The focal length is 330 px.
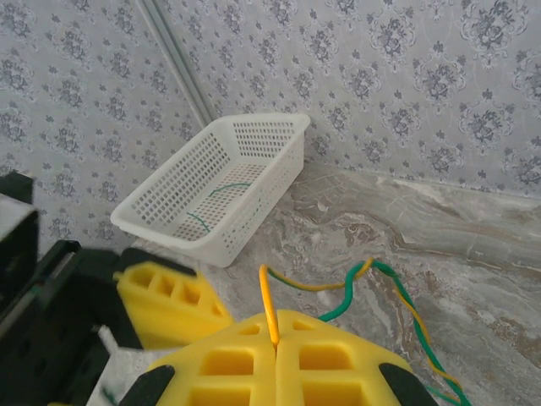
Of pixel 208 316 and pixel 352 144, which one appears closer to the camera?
pixel 208 316

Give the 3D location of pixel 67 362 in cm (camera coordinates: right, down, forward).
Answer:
(-9.6, 7.5, 15.3)

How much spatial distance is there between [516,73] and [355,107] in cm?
22.5

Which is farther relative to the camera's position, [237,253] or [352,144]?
[352,144]

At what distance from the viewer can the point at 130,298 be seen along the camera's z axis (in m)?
0.154

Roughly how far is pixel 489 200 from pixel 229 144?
1.734 feet

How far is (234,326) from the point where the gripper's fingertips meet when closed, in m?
0.016

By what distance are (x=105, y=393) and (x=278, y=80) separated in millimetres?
572

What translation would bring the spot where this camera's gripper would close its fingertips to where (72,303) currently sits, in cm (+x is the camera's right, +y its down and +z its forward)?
(-9.4, 1.1, 5.9)

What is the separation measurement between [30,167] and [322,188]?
533mm

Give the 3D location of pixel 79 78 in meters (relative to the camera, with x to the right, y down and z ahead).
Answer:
(-0.364, -0.236, 0.617)

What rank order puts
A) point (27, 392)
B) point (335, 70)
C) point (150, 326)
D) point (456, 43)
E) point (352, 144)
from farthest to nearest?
point (352, 144) > point (335, 70) > point (456, 43) > point (150, 326) > point (27, 392)

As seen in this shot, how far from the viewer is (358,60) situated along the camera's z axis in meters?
0.491

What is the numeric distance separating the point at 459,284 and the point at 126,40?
2.387ft

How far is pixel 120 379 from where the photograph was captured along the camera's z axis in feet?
1.491

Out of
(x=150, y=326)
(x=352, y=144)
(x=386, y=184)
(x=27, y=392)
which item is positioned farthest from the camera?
(x=352, y=144)

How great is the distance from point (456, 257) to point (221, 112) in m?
0.602

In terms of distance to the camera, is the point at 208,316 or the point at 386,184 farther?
the point at 386,184

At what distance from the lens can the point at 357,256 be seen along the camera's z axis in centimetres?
47.5

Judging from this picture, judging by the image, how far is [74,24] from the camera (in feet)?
1.951

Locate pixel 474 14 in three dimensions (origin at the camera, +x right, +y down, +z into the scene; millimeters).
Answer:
(228, -212, 368)

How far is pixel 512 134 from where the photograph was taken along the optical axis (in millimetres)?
426

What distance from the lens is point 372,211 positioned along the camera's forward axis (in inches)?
20.91

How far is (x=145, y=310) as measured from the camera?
15.8 centimetres

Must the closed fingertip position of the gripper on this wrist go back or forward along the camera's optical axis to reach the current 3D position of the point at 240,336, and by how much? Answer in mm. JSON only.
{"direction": "back", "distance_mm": 18}

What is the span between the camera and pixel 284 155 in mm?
554

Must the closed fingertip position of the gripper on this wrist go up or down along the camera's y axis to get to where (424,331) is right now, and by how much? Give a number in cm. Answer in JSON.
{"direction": "down", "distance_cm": 10.8}
